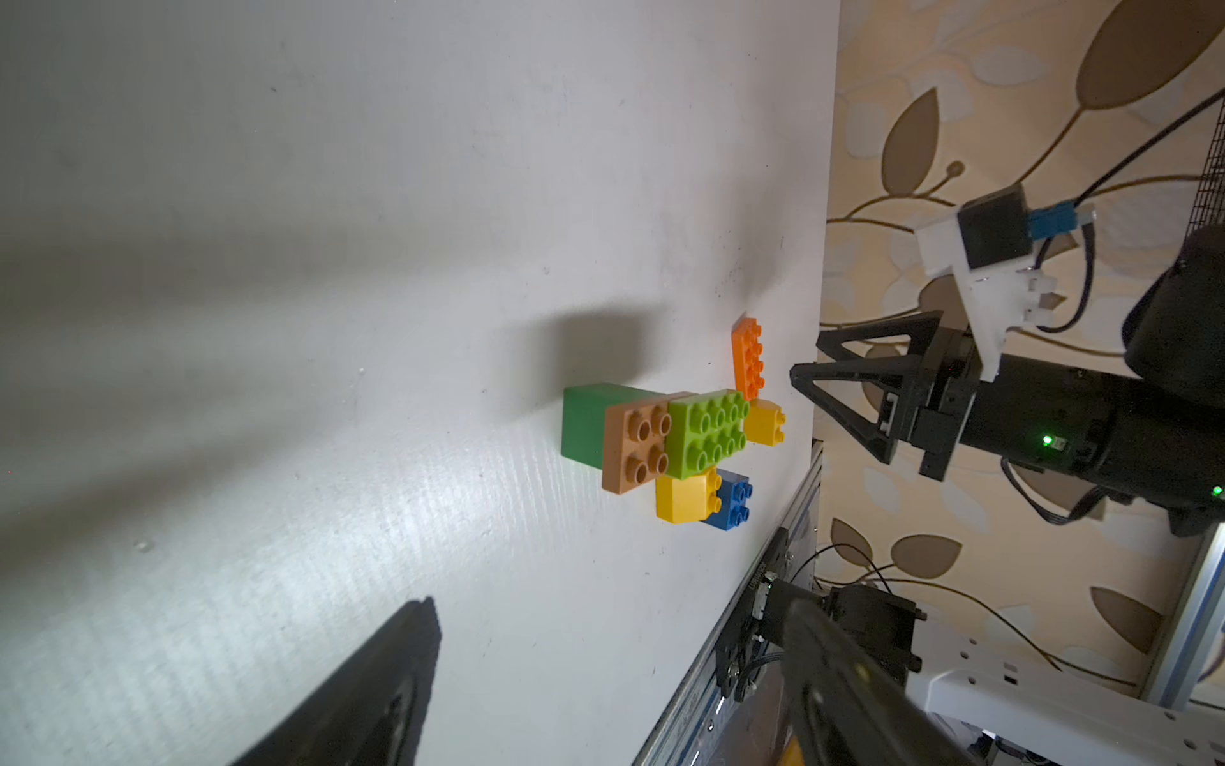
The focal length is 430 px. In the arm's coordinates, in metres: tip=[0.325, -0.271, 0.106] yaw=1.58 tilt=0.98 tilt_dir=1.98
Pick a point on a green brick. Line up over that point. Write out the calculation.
Green brick: pixel (708, 416)
Going straight down, the gripper lands at: (405, 516)
Error right in the picture ≈ 0.100 m
Error up in the picture ≈ 0.023 m
Picture right, in the arm's axes = (cos(yaw), sin(yaw)) = (cos(1.58), sin(1.58)) = (-0.009, 1.000)
Picture up, in the arm's axes = (-sin(yaw), cos(yaw)) = (-1.000, -0.009)
Move = error right * picture right + error up * picture up = 0.100 * (-0.009, 1.000) + 0.023 * (-1.000, -0.009) = (-0.024, 0.100) m
Target = tip + move = (0.325, -0.271) + (-0.024, 0.100) = (0.301, -0.171) m
Distance to move = sqrt((-0.024)^2 + 0.100^2) = 0.103 m
Lined up before the move (within 0.02 m)? 0.103 >= 0.02, so no
